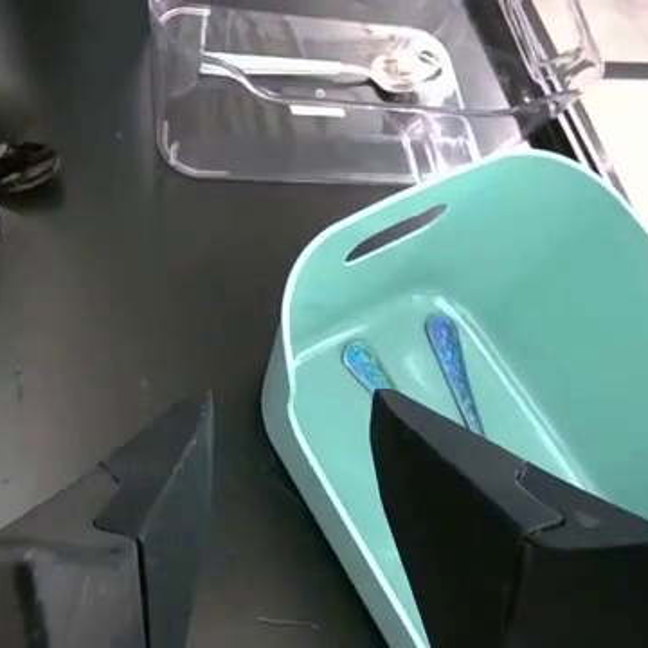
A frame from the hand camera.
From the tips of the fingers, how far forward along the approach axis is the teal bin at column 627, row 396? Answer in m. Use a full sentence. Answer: Projected onto the approach axis, the distance from the fingertips to the teal bin comes to 0.172 meters.
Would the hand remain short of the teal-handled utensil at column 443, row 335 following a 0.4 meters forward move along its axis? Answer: No.
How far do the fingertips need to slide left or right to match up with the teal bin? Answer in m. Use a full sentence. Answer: The lateral move that lines the hand up with the teal bin is 0.185 meters right.
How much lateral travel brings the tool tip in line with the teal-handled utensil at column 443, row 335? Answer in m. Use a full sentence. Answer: To line the gripper up with the teal-handled utensil at column 443, row 335, it needs to move 0.106 meters right.
